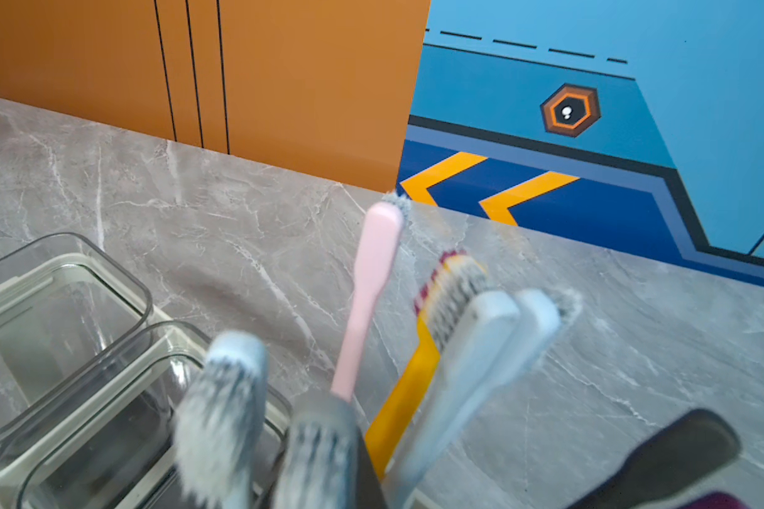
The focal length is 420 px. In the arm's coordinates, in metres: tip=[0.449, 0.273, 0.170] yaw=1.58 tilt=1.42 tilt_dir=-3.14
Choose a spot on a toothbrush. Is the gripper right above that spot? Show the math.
Toothbrush: pixel (458, 279)
Going straight down, the gripper lands at: (325, 447)
Offset right in the picture: about 0.026 m
Offset up in the picture: about 0.018 m
Picture right, in the arm's axes = (cos(yaw), sin(yaw)) = (cos(1.58), sin(1.58)) = (-0.009, 1.000)
Picture up, in the arm's axes = (-sin(yaw), cos(yaw)) = (-1.000, -0.009)
Move = offset right * picture right + offset up * picture up = 0.026 * (-0.009, 1.000) + 0.018 * (-1.000, -0.009) = (-0.018, 0.026) m
Target = tip + move = (0.449, 0.273) + (-0.018, 0.026) = (0.431, 0.299) m
Length of the move = sqrt((-0.018)^2 + 0.026^2) = 0.032 m
Lined up (within 0.02 m)? 0.032 >= 0.02, so no
